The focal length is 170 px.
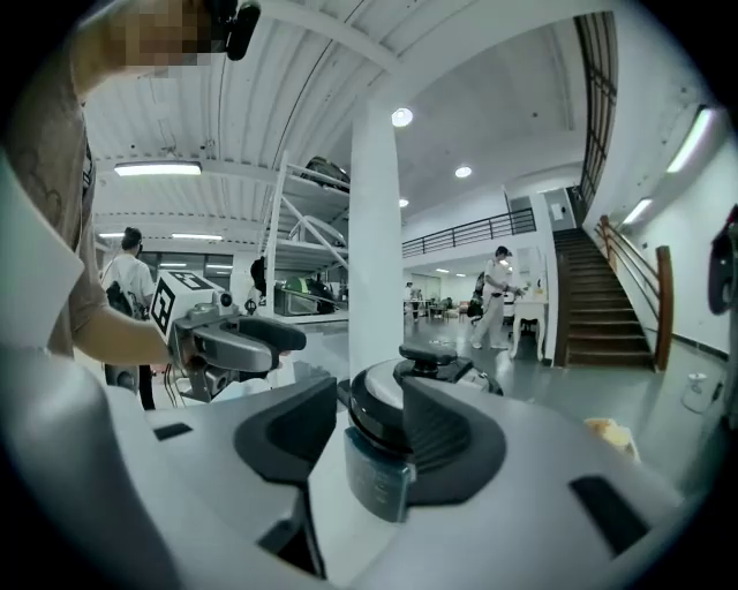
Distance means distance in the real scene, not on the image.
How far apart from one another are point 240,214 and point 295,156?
2.284 m

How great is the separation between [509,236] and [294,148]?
619.1cm

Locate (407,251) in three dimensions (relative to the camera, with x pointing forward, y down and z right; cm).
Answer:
(770.7, -183.9, 171.5)

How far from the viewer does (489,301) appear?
236.3 cm

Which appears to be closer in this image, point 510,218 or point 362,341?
point 362,341

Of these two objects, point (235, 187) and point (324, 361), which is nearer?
point (324, 361)

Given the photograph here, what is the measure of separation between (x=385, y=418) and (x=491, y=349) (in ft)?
9.619

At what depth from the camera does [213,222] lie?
2.972 meters

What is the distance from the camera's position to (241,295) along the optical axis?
4.481 metres

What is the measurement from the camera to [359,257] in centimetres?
96.4

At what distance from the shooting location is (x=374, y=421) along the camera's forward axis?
180mm

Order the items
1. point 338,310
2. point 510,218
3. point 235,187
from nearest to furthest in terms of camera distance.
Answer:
point 338,310 → point 235,187 → point 510,218

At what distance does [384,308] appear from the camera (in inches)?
37.25

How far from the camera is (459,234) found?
5970mm

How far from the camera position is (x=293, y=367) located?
93.7 cm

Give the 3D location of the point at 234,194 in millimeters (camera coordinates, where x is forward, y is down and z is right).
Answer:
(2336, -1713, -2366)

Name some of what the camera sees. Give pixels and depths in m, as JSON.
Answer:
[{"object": "cooker", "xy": [382, 449], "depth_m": 0.163}]

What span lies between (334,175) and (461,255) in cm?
603.8
